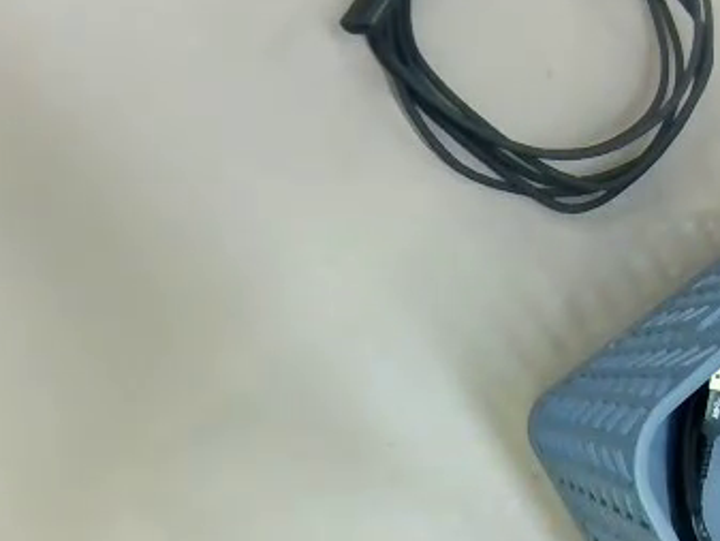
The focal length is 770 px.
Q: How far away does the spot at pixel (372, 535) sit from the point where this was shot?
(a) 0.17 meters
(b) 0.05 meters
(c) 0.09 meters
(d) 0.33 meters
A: d
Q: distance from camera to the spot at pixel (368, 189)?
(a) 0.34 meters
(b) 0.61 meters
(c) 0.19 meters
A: a
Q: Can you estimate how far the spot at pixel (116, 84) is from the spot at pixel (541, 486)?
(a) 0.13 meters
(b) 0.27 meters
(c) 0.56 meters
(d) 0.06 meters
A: b
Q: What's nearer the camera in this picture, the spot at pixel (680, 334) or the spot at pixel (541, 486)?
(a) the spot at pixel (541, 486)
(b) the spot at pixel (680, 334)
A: b
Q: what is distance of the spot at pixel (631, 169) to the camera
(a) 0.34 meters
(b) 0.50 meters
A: a
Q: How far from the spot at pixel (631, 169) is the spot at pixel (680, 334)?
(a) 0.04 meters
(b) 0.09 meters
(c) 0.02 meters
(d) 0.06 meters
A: b
